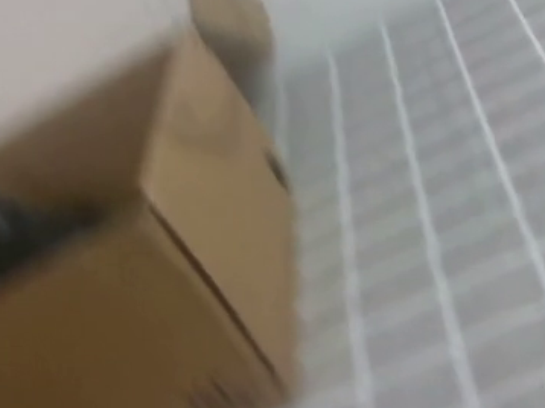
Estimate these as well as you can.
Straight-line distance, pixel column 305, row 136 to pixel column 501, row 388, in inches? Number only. 12.8
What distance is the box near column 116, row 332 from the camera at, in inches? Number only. 16.7
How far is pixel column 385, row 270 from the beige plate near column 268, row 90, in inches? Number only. not in the image
